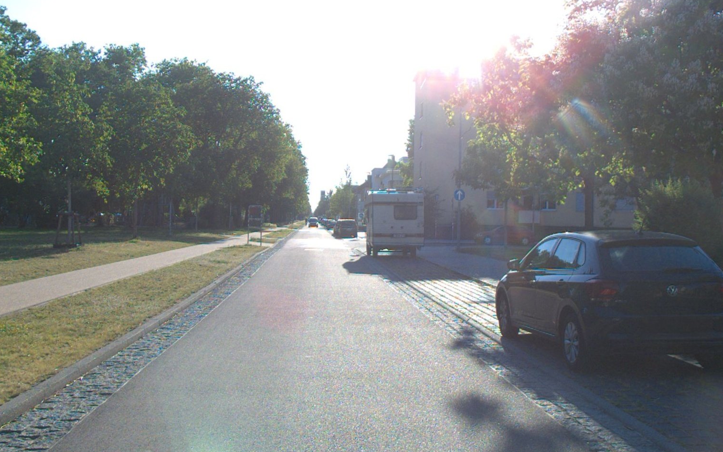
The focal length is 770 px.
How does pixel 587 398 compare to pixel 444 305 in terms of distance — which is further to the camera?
pixel 444 305

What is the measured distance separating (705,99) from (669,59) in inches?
57.1

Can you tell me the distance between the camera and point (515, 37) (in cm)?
2586

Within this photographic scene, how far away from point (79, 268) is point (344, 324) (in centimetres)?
1138

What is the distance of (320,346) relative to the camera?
31.0ft

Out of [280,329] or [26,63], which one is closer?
[280,329]

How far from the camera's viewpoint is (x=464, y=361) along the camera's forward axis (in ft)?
29.1

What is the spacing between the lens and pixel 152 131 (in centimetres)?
3559

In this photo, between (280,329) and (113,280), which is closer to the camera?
(280,329)

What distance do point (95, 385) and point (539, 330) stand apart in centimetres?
531

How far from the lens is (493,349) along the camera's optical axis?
32.3 feet

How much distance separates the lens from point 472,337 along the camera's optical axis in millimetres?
10790

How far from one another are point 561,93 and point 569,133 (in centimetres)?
117

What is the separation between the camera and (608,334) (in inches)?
311

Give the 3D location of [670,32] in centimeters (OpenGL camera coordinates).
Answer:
(537, 320, -1356)

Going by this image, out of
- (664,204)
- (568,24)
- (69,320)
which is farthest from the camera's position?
(664,204)

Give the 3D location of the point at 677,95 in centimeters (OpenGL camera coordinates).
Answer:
(538, 212, -1333)

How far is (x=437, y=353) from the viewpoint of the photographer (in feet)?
30.1

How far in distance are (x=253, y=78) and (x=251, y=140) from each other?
4974 millimetres

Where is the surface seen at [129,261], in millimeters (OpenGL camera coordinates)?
(-7373, -1072, -24209)

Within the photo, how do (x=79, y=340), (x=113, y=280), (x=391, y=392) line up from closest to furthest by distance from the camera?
(x=391, y=392)
(x=79, y=340)
(x=113, y=280)

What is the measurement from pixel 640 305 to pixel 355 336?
13.1ft

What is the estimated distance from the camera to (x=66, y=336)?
9.74m
